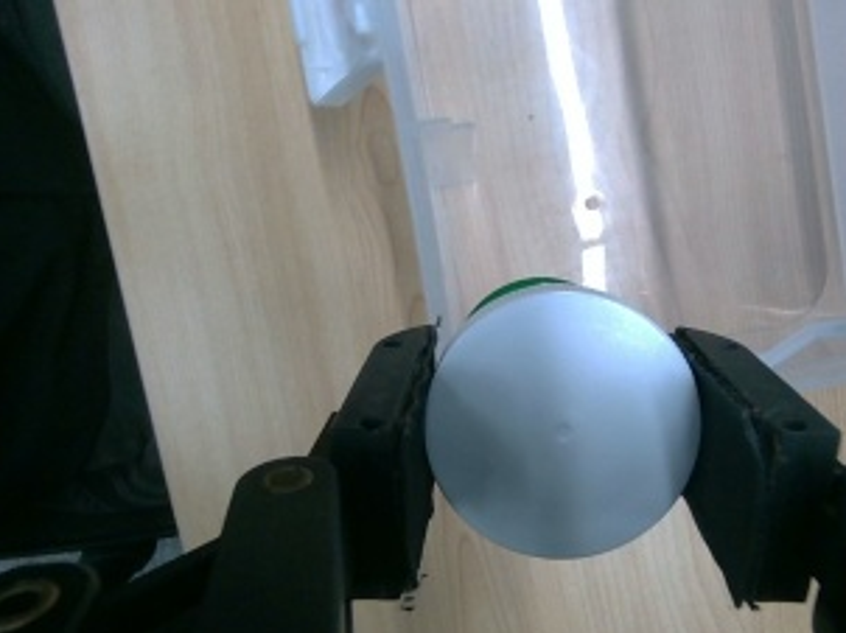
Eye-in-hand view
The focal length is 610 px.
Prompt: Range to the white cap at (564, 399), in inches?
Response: It's about 3.3 inches away.

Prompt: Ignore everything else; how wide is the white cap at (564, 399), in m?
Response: Close to 0.038 meters.

